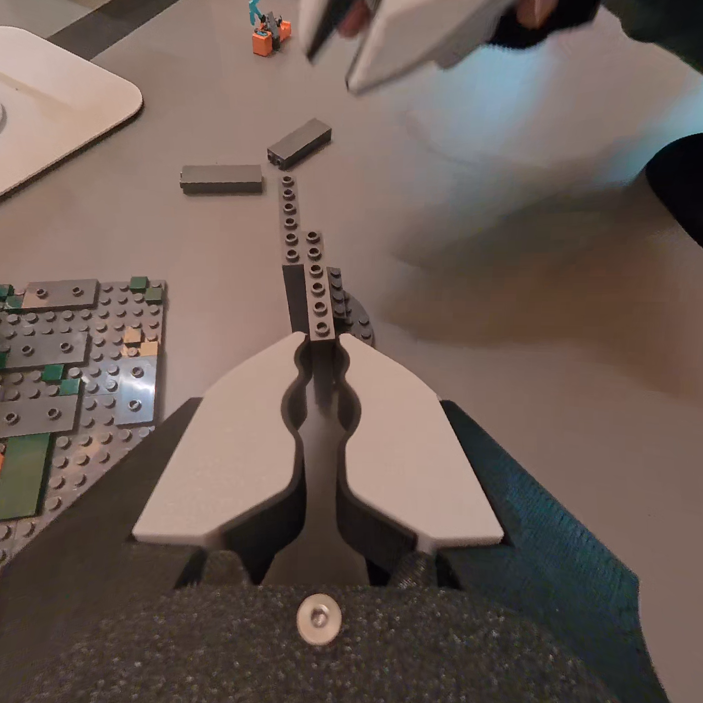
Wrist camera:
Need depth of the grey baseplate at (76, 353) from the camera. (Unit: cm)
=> 16.1
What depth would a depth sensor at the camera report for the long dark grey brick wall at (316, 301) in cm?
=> 12.4
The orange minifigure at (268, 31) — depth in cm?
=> 30.4
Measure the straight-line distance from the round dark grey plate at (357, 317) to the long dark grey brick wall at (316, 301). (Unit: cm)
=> 7.1
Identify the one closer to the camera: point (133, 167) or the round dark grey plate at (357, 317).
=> round dark grey plate at (357, 317)
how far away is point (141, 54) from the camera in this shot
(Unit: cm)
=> 29.3
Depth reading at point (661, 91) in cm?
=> 35.7
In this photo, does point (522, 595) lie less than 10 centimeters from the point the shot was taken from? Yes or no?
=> Yes.
